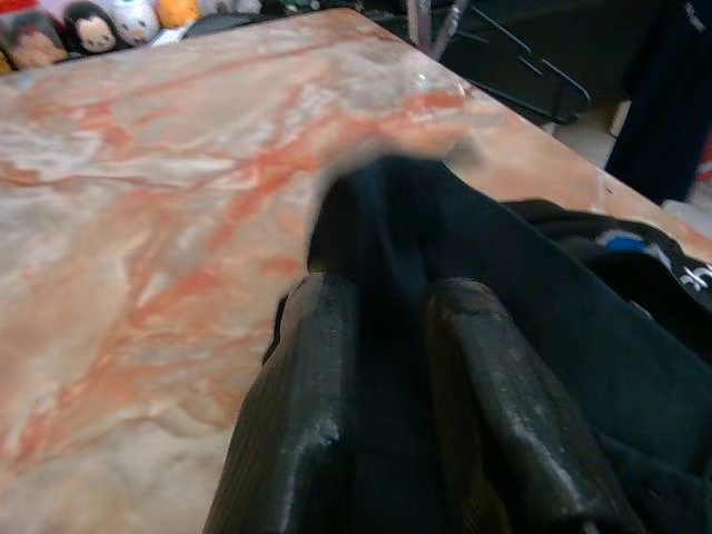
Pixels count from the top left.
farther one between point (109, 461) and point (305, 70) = point (305, 70)
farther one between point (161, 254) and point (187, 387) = point (161, 254)
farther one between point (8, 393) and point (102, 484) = point (8, 393)
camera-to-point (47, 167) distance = 39 cm
